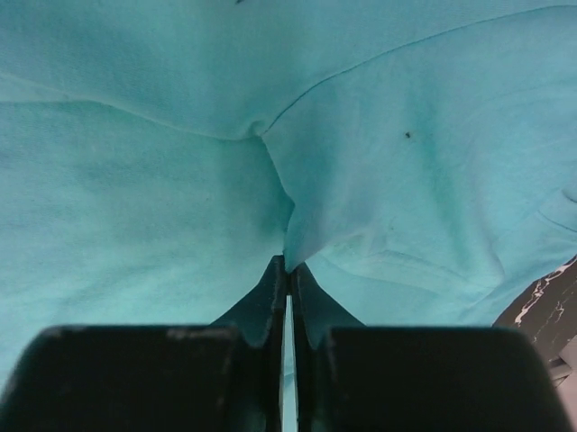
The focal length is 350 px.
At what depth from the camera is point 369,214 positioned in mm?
154

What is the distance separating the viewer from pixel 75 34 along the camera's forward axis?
3.56 inches

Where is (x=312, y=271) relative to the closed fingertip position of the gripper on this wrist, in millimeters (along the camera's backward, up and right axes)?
(-30, -7, 12)

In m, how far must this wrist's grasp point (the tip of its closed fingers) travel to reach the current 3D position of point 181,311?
0.060

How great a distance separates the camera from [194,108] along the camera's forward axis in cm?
11.1

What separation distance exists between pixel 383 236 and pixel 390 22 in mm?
95

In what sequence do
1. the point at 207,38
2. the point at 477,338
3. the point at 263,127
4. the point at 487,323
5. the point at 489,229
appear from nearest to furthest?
the point at 477,338
the point at 207,38
the point at 263,127
the point at 489,229
the point at 487,323

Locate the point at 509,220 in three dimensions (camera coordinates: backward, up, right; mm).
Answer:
(-201, 0, 125)

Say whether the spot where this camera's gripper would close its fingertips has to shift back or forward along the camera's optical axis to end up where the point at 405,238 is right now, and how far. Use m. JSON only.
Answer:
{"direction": "forward", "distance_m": 0.031}

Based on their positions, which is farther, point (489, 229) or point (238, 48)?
point (489, 229)

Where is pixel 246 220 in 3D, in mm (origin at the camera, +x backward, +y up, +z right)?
(-148, 0, -19)

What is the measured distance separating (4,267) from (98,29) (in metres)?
0.094

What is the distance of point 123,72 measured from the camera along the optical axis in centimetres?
9.9

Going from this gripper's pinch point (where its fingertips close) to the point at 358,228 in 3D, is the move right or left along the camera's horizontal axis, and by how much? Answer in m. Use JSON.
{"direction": "right", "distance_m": 0.030}

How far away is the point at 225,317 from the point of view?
0.087 metres

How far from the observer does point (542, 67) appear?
14.1 centimetres

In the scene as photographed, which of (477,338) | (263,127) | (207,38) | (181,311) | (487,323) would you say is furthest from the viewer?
(487,323)

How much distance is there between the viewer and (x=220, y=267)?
0.159 metres

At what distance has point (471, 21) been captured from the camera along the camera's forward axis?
117 mm

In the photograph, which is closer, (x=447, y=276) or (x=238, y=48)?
(x=238, y=48)

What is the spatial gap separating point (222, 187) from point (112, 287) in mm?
65

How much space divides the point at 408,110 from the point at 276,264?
0.078 m

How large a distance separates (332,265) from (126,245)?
0.315ft

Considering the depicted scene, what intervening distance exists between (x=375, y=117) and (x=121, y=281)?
0.399 feet

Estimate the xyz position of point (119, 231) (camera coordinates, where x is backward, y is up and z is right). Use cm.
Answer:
(-13.3, -0.4, -6.5)

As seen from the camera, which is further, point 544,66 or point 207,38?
point 544,66

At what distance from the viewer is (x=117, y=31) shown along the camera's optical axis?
0.093 meters
